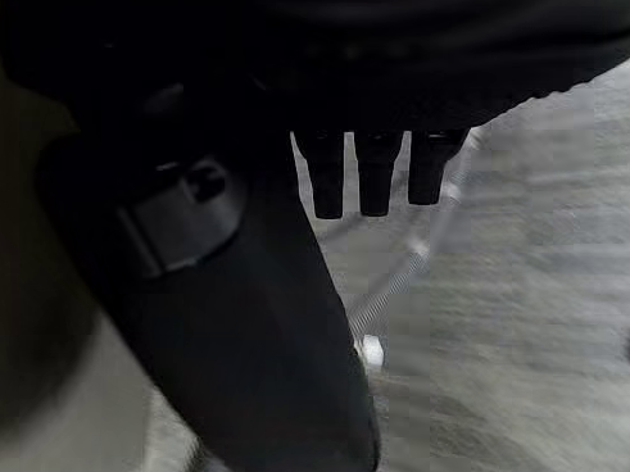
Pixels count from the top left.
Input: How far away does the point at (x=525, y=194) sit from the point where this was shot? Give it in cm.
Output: Approximately 55.8 cm.
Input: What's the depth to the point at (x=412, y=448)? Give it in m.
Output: It's about 0.639 m away.
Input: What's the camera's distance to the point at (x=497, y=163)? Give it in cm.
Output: That's 58.8 cm.
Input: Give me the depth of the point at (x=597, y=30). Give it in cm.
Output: Its depth is about 4.5 cm.
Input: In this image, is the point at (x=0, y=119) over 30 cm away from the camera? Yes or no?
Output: no
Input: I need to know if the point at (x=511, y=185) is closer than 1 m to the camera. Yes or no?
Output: yes
